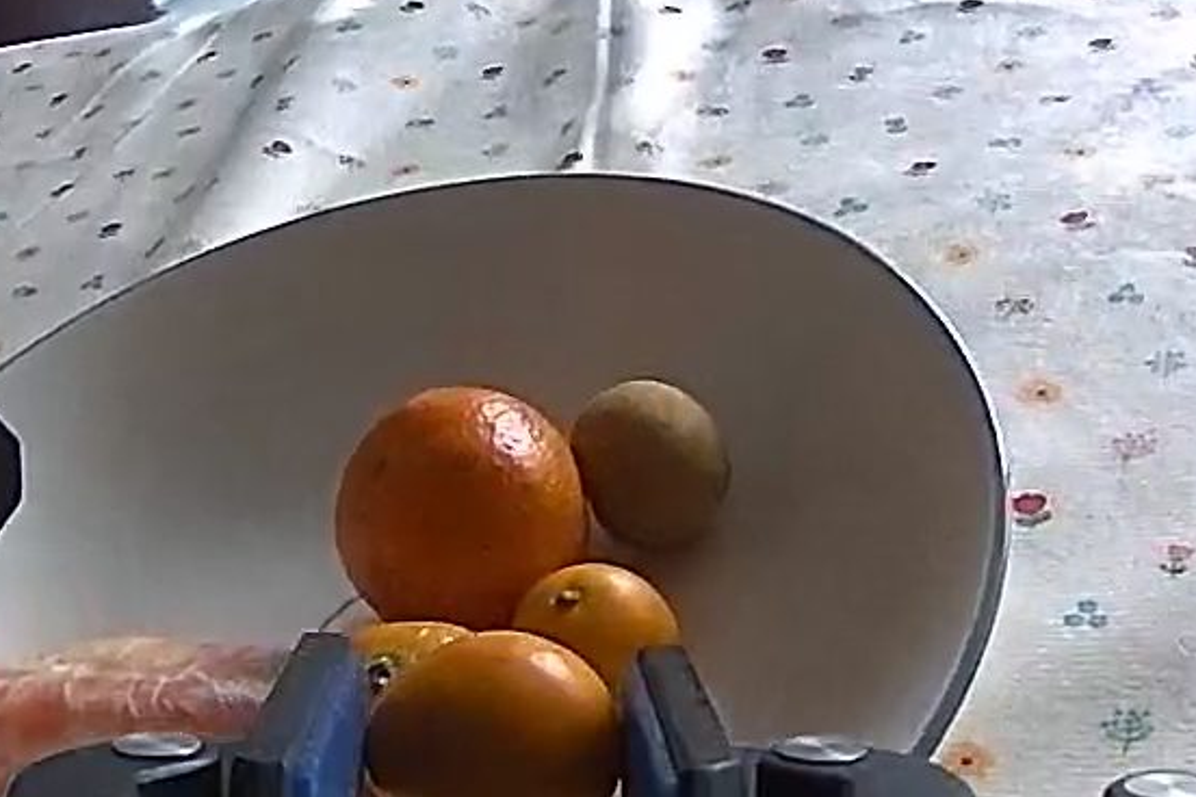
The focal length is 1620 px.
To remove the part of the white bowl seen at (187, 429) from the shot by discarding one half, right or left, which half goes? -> Left
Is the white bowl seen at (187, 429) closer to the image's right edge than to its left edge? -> No
